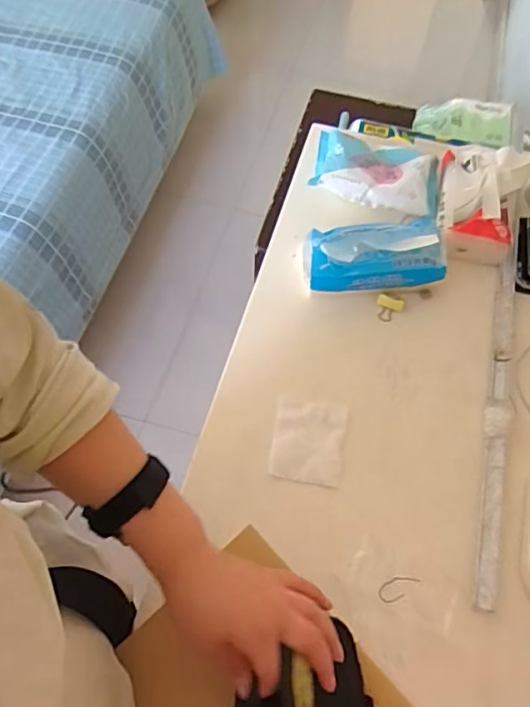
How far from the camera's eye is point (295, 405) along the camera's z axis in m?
0.613

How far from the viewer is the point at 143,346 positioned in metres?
1.832

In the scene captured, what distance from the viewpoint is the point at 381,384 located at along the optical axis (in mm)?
628

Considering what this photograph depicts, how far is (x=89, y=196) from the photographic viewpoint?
124.9cm

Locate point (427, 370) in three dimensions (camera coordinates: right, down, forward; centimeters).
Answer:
(19.0, 2.0, 64.1)

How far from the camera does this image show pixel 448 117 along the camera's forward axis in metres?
1.191

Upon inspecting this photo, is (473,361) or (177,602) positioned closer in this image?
(177,602)

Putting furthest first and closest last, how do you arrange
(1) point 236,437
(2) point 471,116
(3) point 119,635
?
(2) point 471,116, (1) point 236,437, (3) point 119,635

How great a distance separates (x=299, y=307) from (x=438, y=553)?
32.0 cm

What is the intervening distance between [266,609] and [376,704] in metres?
0.152

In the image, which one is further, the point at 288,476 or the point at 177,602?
the point at 288,476

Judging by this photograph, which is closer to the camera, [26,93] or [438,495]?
[438,495]

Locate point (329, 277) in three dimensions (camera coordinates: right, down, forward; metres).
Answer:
(0.077, -0.091, 0.655)

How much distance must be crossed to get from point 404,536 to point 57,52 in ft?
4.494

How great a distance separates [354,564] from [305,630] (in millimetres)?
126

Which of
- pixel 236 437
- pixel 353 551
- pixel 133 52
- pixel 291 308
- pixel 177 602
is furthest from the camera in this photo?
pixel 133 52

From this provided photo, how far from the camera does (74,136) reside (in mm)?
1234

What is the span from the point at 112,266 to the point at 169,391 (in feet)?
1.135

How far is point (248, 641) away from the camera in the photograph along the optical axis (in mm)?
413

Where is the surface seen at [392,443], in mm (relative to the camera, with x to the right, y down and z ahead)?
(137, 97, 592)

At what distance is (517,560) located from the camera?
1.740ft

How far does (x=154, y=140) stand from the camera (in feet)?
4.780

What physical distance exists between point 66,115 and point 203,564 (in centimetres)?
116.1
